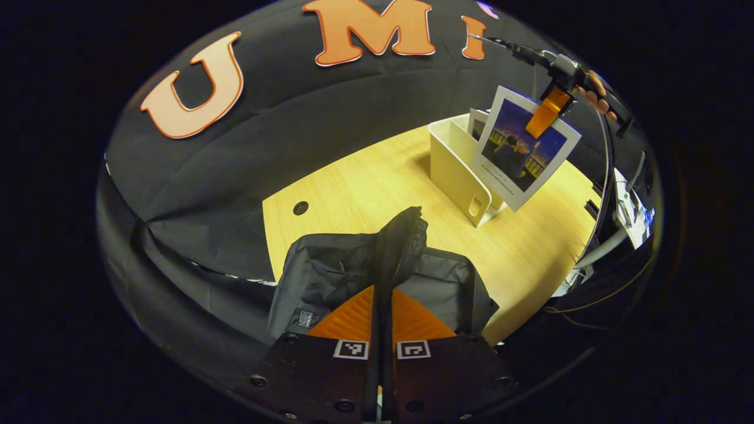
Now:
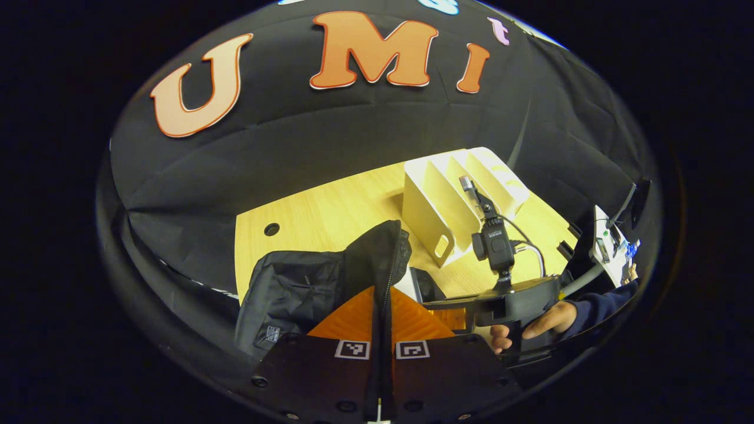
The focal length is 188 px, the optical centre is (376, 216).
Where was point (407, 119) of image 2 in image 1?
[420, 85]
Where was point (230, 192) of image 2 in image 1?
[252, 179]
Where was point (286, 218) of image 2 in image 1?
[313, 195]
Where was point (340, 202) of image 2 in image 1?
[366, 172]
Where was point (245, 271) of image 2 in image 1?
[280, 256]
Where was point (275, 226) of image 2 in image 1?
[304, 204]
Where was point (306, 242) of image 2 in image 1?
[338, 215]
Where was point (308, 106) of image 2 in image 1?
[319, 83]
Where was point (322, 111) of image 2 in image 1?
[334, 85]
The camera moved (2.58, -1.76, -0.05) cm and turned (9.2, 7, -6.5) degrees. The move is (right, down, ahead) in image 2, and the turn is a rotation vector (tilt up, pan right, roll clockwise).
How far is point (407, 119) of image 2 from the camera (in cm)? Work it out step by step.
In image 1: (420, 85)
Lens distortion: too large to triangulate
Depth by eye ≈ 54.3 cm
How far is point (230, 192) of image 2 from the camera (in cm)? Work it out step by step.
In image 1: (252, 179)
Lens distortion: too large to triangulate
Depth by eye ≈ 46.3 cm
